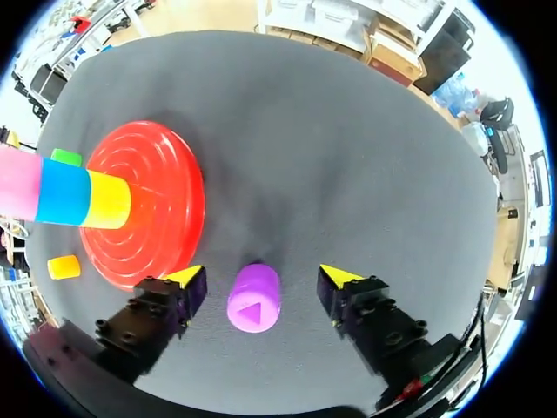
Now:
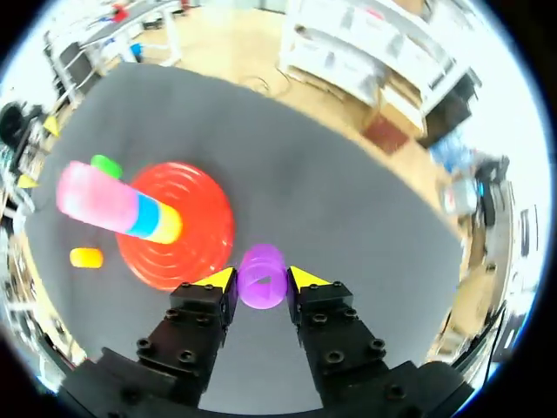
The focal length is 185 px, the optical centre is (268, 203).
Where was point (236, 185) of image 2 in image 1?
[200, 128]
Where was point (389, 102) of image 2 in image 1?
[382, 44]
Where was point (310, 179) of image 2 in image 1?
[304, 102]
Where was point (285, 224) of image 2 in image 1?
[278, 167]
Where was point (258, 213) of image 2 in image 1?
[236, 159]
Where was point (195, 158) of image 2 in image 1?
[149, 114]
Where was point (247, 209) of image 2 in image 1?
[219, 156]
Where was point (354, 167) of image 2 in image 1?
[362, 85]
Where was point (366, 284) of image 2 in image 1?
[410, 243]
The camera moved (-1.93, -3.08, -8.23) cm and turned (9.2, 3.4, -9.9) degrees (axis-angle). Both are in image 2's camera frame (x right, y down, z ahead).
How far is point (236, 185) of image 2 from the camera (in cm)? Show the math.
Match in image 1: (200, 128)
Lens distortion: too large to triangulate
Estimated depth: about 24.3 cm
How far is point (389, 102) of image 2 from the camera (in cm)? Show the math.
Match in image 1: (382, 44)
Lens distortion: too large to triangulate
Estimated depth: about 82.5 cm
